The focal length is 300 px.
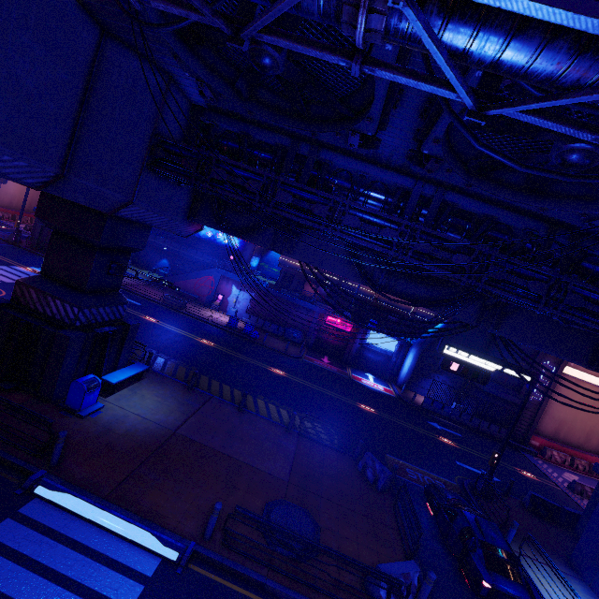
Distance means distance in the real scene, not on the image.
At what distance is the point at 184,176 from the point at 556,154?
10613 mm

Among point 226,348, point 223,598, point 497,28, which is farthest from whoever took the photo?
point 226,348

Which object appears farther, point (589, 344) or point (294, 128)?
point (589, 344)

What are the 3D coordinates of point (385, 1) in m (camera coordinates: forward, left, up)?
(2.32, -0.66, 2.31)

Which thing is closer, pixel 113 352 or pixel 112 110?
pixel 112 110

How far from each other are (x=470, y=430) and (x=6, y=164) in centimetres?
3377

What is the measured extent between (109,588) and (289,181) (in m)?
11.8

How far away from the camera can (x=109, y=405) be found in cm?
1230

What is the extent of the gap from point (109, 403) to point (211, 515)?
7051 mm

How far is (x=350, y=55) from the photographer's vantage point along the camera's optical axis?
2924 mm

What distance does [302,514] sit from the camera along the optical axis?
408 inches

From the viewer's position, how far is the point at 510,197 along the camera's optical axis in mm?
7637

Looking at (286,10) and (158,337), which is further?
(158,337)

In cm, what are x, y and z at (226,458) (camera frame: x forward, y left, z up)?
(1185, 287, -628)

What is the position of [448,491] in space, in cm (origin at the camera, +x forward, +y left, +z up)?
(1364, -680, -876)

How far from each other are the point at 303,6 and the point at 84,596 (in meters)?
10.8

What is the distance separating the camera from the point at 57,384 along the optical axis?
11.2 meters

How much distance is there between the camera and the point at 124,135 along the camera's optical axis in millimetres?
10242

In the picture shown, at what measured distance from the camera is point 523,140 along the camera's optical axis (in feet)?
20.1

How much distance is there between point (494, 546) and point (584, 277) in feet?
34.3

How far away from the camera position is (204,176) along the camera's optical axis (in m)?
10.7

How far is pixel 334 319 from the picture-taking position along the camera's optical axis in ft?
111

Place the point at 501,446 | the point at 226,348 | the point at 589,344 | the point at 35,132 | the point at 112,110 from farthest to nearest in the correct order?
the point at 226,348, the point at 501,446, the point at 589,344, the point at 112,110, the point at 35,132
